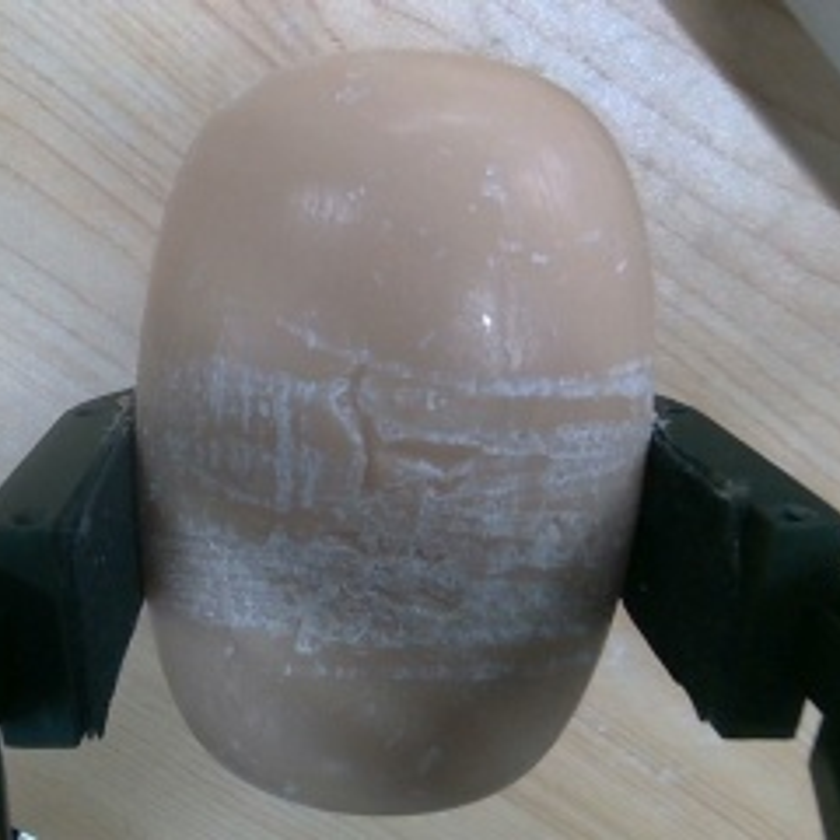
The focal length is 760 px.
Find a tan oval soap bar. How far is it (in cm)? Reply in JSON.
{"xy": [397, 372], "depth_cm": 6.6}
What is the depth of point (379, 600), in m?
0.073
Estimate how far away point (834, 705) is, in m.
0.067
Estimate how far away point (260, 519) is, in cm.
7.2
